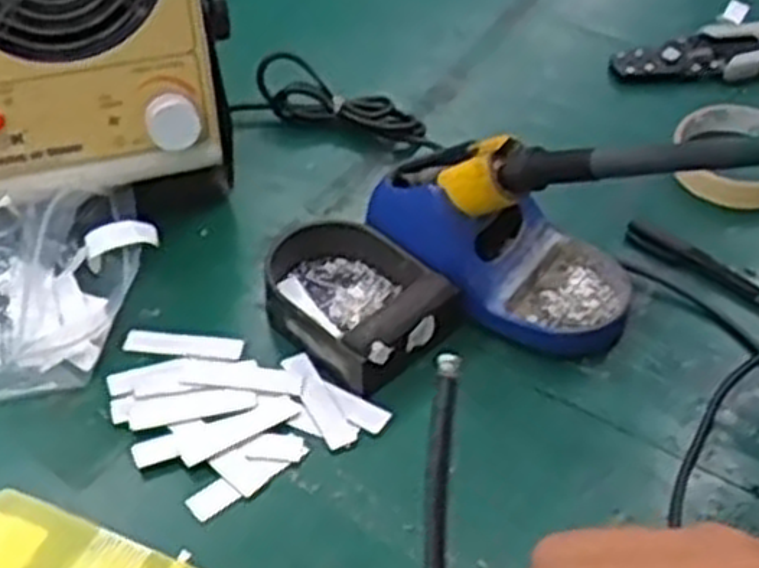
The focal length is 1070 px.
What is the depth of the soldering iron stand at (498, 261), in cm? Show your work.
Edges: (411, 160), (616, 344)
Actual size ~ 15.3 cm
Size in the image = sqrt((616 - 411)**2 + (344 - 160)**2) = 275 px
Depth = focal length * actual size / size in the image = 1070 * 15.3 / 275 = 59.5 cm
